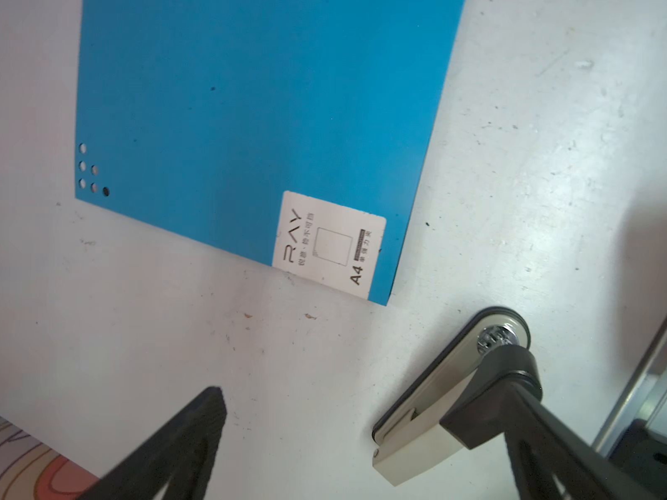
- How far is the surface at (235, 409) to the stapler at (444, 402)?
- around 219 mm
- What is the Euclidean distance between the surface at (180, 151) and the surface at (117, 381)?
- around 280 mm
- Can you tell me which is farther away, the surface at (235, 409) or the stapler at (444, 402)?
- the surface at (235, 409)
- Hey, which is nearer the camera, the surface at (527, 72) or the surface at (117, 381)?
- the surface at (527, 72)
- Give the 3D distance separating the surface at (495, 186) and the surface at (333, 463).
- around 274 mm
